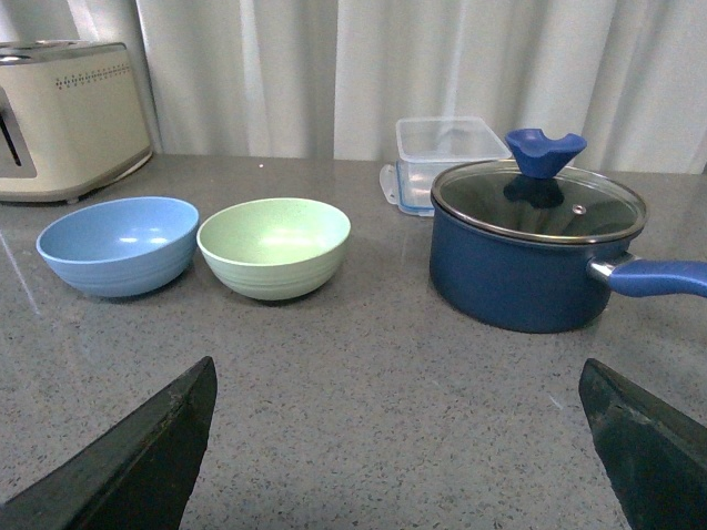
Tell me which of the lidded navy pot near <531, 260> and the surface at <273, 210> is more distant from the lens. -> surface at <273, 210>
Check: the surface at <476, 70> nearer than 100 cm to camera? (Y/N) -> Y
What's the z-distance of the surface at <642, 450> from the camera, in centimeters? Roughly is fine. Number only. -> 8
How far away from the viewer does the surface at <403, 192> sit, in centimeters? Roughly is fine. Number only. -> 55
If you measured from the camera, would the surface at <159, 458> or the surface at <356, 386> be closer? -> surface at <159, 458>
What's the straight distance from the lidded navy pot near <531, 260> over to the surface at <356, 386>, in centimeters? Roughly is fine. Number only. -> 15
